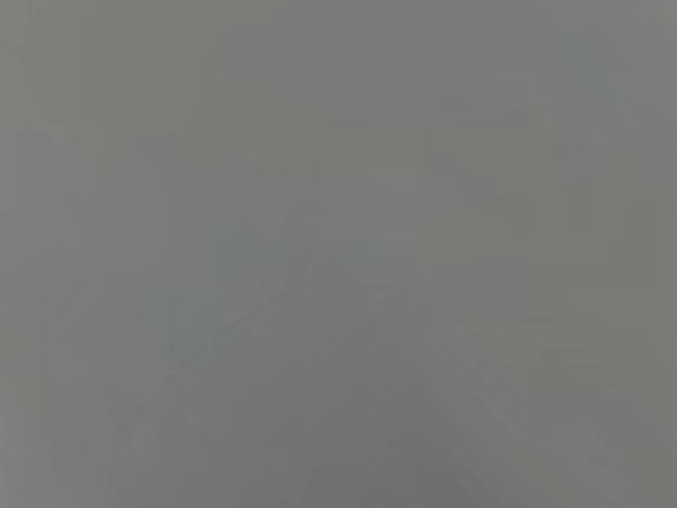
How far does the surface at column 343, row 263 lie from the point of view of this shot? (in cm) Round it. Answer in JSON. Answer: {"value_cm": 19}
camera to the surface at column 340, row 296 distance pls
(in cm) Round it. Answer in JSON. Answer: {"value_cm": 19}
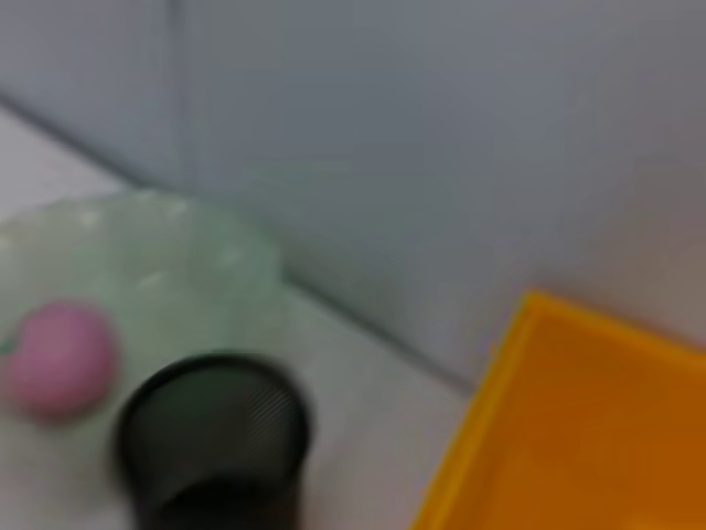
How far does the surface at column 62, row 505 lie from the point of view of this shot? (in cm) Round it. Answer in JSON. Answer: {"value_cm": 36}
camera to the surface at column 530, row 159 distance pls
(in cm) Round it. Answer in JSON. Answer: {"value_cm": 34}
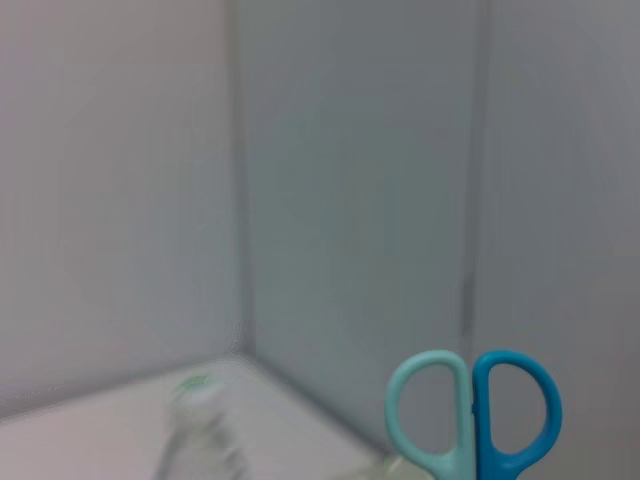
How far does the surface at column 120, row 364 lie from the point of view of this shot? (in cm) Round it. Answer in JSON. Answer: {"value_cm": 91}
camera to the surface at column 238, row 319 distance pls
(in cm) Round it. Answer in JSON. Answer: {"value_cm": 100}
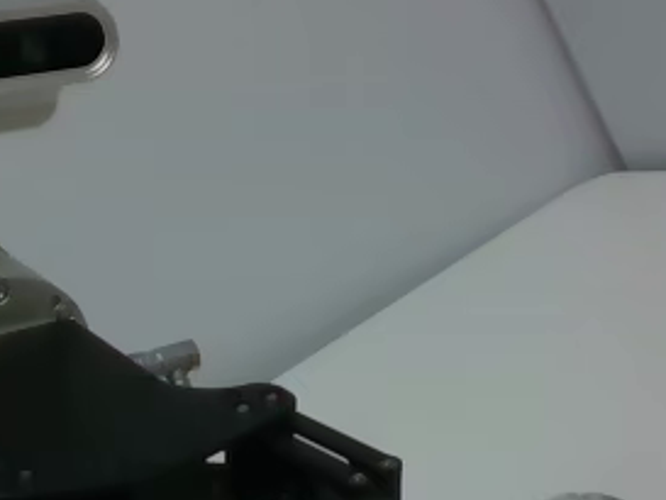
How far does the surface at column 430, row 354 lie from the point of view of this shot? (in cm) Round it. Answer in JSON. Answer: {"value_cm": 79}
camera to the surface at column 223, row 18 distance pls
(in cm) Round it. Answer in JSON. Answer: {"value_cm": 87}
